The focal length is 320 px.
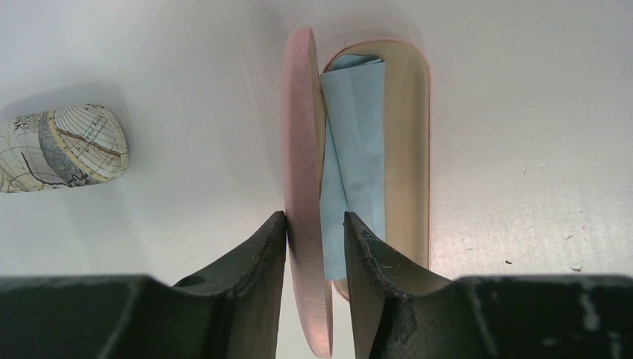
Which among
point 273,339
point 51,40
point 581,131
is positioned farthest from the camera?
point 51,40

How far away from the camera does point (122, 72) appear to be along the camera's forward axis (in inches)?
9.67

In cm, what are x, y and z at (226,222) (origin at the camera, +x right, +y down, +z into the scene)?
(-7.1, 3.1, 24.5)

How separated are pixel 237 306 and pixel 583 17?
0.659 ft

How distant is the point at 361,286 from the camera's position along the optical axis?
86 millimetres

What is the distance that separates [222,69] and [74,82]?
14.3cm

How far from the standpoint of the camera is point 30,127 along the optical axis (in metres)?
0.235

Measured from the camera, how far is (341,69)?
18.1 centimetres

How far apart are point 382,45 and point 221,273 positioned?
0.153 metres

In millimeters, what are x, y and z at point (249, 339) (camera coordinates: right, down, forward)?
(-15, 34, 69)

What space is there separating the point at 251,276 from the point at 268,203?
0.154 metres

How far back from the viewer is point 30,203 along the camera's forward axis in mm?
312

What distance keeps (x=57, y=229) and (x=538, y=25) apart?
16.20 inches

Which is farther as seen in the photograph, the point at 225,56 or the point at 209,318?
the point at 225,56

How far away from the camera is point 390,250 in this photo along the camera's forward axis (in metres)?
0.099

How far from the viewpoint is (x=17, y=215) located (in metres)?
0.323

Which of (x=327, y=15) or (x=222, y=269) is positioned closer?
(x=222, y=269)

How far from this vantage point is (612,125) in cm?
16.0

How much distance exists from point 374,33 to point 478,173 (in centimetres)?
10.1

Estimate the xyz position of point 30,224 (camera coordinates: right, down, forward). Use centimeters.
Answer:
(-28.9, 4.2, 31.9)

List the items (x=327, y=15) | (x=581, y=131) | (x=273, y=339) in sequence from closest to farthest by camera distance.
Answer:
(x=273, y=339) < (x=581, y=131) < (x=327, y=15)

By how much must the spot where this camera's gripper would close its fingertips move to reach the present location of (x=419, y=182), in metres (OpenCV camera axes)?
(0.062, -0.017, 0.044)

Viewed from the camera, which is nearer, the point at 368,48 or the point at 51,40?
the point at 368,48

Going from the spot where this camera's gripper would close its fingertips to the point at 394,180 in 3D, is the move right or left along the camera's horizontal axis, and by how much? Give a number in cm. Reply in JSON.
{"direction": "right", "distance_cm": 4.7}

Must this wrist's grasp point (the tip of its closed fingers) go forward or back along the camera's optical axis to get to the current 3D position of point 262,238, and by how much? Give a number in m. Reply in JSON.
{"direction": "back", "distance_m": 0.041}

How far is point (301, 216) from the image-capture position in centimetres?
13.6

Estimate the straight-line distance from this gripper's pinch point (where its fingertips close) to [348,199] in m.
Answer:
0.046
